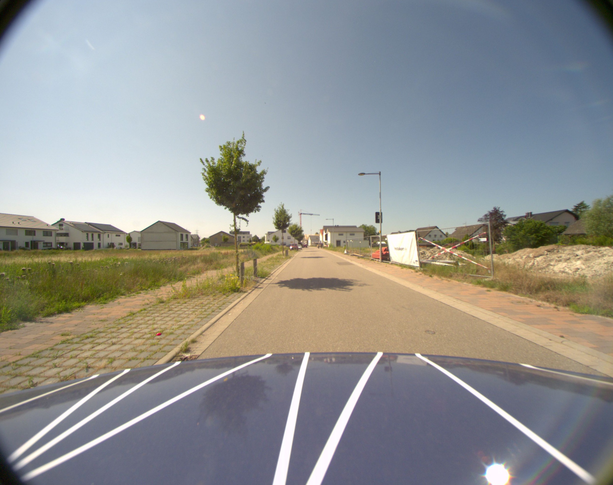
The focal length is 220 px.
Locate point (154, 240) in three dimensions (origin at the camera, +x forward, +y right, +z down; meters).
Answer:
(70.03, -49.78, -1.33)

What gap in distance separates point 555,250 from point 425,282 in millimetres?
26948

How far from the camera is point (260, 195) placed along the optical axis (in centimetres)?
873

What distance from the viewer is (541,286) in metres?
5.57

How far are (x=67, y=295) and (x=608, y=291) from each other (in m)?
12.6

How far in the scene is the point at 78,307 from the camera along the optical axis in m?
5.23

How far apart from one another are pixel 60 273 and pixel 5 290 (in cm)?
94

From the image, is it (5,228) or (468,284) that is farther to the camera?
(5,228)

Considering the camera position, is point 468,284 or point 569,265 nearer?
point 468,284

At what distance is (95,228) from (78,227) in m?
4.84

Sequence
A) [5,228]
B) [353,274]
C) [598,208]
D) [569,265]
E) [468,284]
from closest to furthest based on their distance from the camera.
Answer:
[468,284] < [353,274] < [569,265] < [598,208] < [5,228]

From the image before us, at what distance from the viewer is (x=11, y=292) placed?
5134 millimetres

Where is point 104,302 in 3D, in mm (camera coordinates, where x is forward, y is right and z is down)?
(5669, -5357, 1513)

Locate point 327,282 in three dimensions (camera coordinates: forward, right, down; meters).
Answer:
(8.94, 0.83, 1.57)

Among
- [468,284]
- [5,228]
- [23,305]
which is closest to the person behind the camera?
[23,305]

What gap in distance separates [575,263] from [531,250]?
7.67 metres

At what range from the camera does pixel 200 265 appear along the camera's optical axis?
13310mm

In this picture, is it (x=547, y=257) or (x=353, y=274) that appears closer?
(x=353, y=274)

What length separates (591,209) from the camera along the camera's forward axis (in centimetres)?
2612

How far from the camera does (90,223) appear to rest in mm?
70884

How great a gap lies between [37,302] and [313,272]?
1000cm

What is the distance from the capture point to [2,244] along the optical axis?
47.2 metres

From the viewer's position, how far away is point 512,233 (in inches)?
1341
